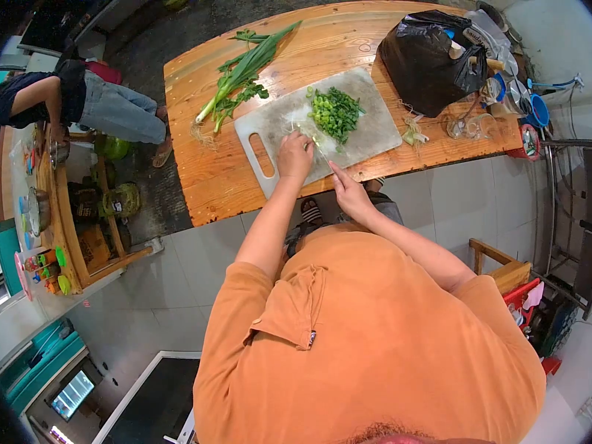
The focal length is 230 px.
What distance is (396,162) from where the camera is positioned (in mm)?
557

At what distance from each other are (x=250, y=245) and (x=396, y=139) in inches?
17.72

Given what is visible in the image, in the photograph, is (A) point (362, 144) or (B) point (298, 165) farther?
(A) point (362, 144)

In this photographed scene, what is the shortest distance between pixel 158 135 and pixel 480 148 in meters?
1.60

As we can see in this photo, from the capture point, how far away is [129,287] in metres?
2.13

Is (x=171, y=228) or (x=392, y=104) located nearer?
(x=392, y=104)

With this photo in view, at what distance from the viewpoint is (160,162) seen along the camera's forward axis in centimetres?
135.5

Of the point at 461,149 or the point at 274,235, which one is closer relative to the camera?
the point at 274,235

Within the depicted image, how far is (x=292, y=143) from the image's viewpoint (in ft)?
1.56

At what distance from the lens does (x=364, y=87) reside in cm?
51.7

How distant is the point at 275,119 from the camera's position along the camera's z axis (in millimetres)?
559

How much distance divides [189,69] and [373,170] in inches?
26.18

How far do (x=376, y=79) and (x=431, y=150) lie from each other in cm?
25.4

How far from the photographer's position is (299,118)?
551 mm

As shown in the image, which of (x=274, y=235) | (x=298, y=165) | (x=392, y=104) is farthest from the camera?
(x=392, y=104)

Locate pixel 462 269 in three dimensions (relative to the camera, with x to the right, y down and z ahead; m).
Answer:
(0.291, 0.084, 0.316)

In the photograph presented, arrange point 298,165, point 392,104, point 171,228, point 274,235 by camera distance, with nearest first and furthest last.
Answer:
1. point 274,235
2. point 298,165
3. point 392,104
4. point 171,228

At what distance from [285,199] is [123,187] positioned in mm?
1622

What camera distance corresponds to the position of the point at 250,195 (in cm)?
61.5

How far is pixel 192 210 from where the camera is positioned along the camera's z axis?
0.65 meters

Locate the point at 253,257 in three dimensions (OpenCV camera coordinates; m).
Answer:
(-0.075, 0.062, 0.392)

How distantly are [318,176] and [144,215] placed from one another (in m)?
1.59

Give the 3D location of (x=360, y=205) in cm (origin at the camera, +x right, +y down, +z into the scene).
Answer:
(13.1, -3.3, 45.5)
